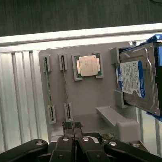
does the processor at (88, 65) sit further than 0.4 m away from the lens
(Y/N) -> N
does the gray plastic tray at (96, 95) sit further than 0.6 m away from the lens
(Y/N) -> N
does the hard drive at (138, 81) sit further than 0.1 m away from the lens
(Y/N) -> Y
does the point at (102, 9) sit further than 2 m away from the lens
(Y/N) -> N
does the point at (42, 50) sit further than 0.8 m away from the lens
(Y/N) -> N
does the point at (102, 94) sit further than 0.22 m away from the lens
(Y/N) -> Y
